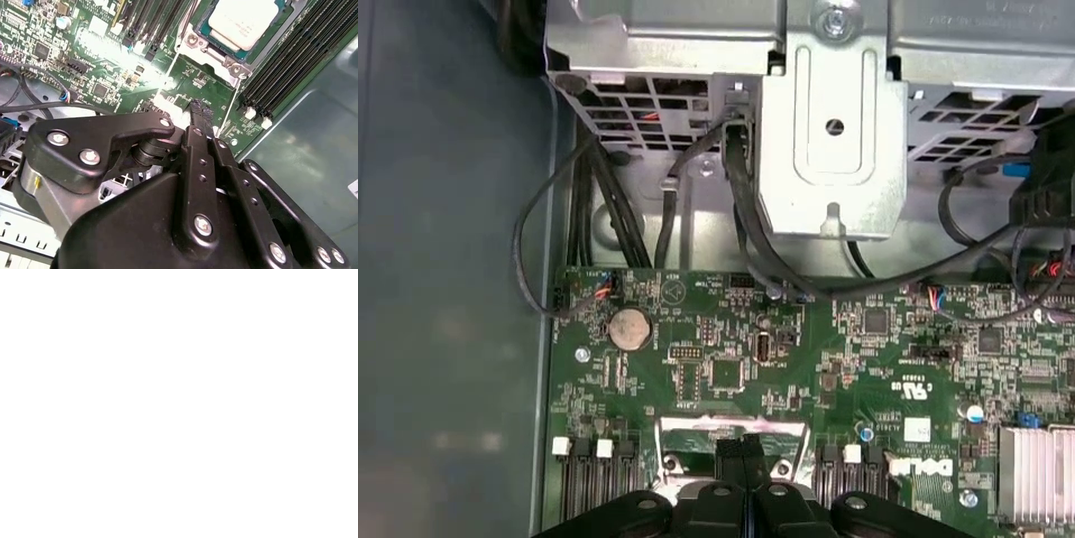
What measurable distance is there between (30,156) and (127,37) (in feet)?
0.435

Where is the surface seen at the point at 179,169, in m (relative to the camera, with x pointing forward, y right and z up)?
(0.098, 0.001, -0.016)

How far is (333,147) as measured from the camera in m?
0.157

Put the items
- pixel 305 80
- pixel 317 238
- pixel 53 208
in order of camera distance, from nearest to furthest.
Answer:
pixel 53 208 < pixel 317 238 < pixel 305 80

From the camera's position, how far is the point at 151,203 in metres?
0.069

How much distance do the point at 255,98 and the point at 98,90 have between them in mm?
151

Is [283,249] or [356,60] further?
[356,60]

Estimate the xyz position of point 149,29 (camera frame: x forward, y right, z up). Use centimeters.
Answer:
(17.9, -2.3, 8.4)

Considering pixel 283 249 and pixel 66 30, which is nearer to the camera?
pixel 283 249

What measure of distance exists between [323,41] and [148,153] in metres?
0.177

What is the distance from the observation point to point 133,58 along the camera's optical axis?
0.197m

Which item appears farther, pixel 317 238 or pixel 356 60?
pixel 356 60

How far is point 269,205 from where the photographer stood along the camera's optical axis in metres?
0.105

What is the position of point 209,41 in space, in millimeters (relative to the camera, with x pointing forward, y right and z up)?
(183, 26, 76)

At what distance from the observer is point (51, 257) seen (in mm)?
221

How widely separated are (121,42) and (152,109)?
6.7cm

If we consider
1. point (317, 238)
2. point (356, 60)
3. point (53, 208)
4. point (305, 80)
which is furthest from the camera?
point (305, 80)

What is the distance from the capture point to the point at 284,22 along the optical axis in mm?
177

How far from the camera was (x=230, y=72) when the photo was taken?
0.196m

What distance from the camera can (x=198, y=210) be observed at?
67mm

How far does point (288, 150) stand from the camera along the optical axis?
192mm

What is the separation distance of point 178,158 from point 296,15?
0.157 meters

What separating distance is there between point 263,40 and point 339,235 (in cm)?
15.0
